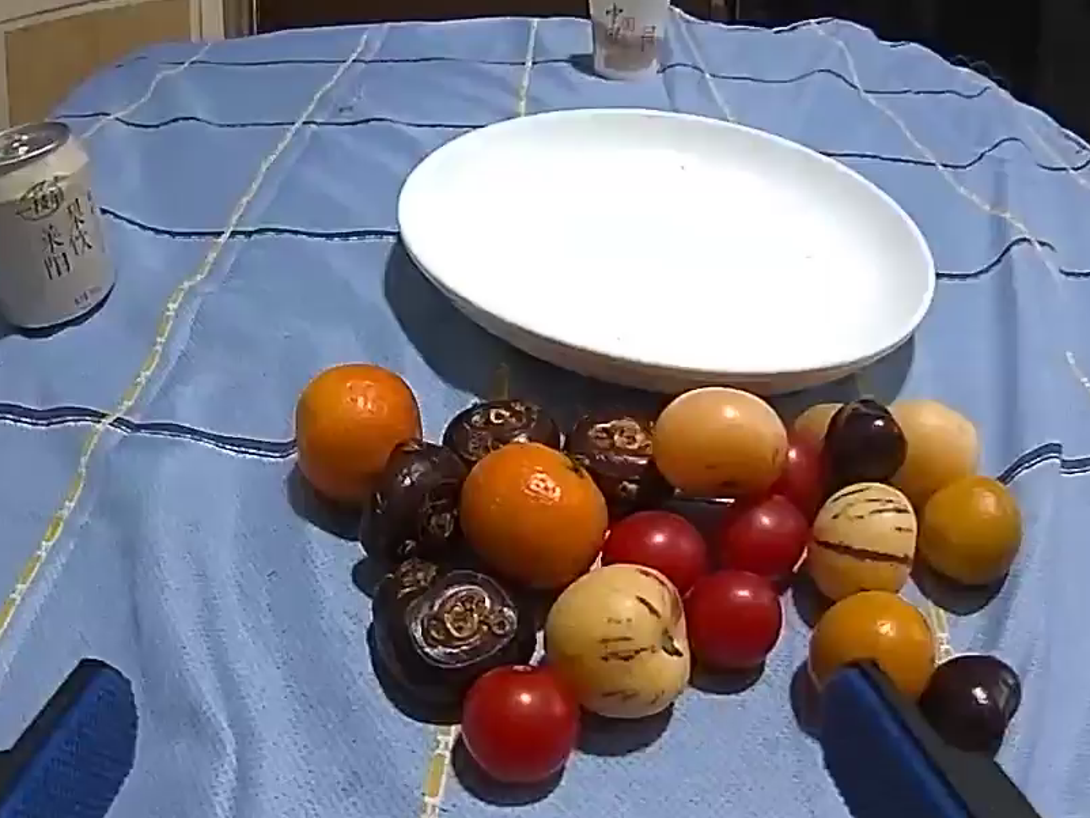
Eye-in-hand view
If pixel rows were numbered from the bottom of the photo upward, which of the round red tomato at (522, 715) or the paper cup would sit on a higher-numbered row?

The paper cup

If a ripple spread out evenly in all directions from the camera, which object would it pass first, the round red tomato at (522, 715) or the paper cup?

The round red tomato

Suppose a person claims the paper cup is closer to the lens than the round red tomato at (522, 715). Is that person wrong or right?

Wrong

